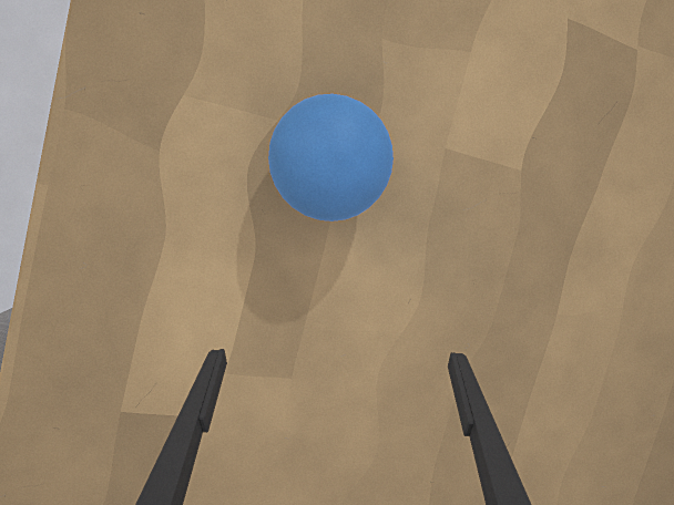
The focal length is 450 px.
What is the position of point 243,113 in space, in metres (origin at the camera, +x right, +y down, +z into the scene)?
(-0.047, -0.069, 0.223)

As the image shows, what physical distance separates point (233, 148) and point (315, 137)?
65 mm

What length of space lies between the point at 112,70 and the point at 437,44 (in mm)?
161

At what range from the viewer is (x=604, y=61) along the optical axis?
9.76 inches

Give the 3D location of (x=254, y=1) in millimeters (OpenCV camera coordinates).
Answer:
(-40, -121, 216)

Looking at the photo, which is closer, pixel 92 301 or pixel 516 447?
pixel 92 301

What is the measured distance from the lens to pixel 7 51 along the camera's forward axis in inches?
35.61

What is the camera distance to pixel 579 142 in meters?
0.253

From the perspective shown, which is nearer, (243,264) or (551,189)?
(243,264)

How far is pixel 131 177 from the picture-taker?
0.722ft

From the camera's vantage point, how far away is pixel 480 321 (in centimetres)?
26.0

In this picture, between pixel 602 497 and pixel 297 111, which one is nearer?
pixel 297 111

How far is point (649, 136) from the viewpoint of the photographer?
0.849ft

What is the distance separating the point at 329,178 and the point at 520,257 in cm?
13.8

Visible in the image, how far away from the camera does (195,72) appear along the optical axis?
0.217 meters

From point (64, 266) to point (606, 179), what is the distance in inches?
11.70

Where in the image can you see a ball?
(330, 157)

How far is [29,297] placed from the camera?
22.1cm
